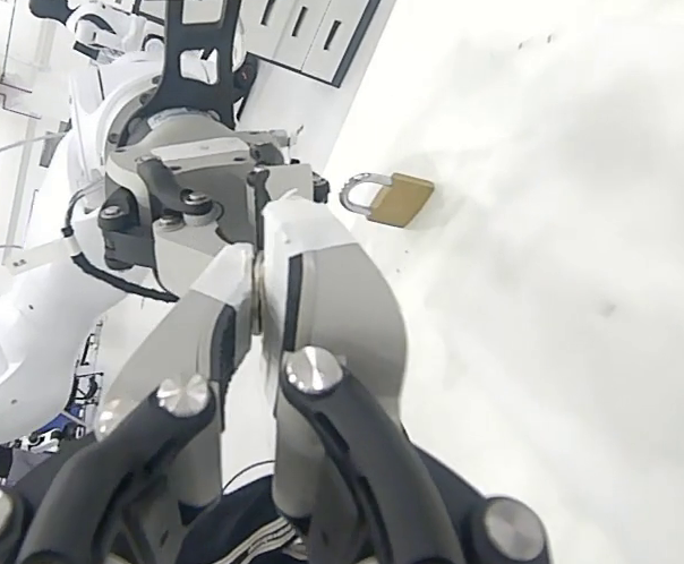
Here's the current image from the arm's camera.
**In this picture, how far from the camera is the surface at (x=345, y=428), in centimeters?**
Somewhere near 8.4 centimeters.

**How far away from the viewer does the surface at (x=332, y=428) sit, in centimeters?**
8.5 centimeters, roughly.

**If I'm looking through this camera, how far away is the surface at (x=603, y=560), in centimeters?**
Looks like 25.0 centimeters.

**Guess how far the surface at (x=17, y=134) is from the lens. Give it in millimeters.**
5461 millimeters.

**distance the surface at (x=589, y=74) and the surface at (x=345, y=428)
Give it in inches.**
Around 11.2 inches, point to point.

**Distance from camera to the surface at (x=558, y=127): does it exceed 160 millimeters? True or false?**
true

